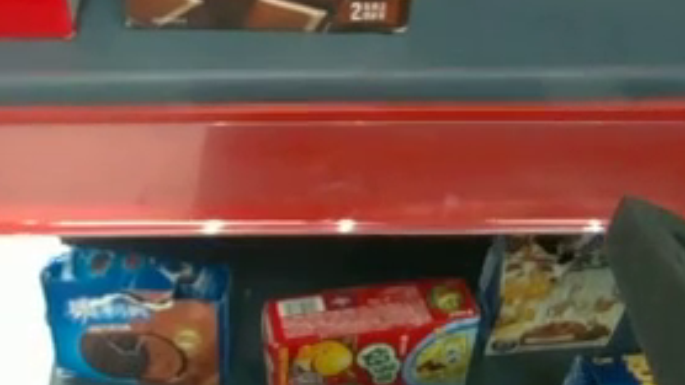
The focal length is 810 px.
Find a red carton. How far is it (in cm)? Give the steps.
Position in the image: (373, 341)
Endpoints: (264, 354), (477, 332)
Apparent size = √((477 − 264)² + (354 − 332)²) = 214 px
True size ≈ 15.0 cm
Distance = focal length × true size ÷ apparent size = 810 × 15.0 ÷ 214 = 56.8 cm
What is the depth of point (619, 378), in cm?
44.5
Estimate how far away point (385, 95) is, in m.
0.234
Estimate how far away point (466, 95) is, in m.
0.233
